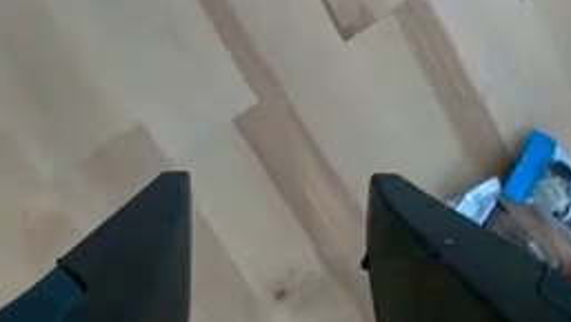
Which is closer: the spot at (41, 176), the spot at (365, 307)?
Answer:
the spot at (41, 176)
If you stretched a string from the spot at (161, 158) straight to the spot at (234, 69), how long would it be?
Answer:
0.045 m
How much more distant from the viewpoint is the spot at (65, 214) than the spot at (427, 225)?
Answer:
0.179 m
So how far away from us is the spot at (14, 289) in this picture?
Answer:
0.266 m
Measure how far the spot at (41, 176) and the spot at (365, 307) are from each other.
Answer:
0.148 m
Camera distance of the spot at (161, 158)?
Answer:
0.277 m
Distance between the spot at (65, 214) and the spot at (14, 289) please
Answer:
0.033 m
